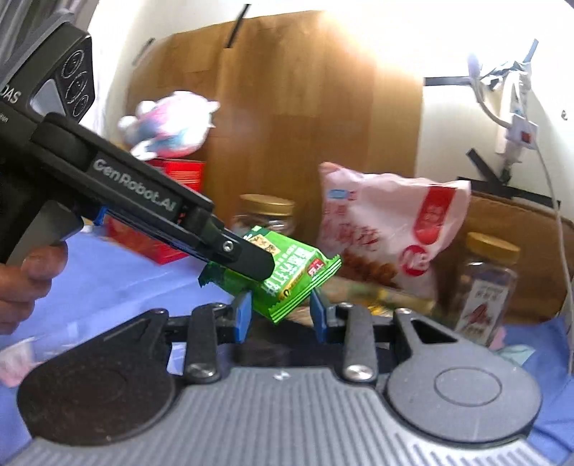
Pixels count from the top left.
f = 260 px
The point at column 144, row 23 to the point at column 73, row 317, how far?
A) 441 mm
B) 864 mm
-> B
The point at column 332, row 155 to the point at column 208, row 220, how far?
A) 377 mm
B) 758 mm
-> A
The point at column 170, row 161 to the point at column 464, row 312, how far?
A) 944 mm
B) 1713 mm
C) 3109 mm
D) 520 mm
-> D
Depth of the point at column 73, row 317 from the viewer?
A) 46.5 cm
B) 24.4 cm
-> B
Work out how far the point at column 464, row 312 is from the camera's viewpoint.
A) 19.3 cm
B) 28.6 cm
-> B
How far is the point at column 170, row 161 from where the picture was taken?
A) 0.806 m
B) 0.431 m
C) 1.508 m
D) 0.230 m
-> B
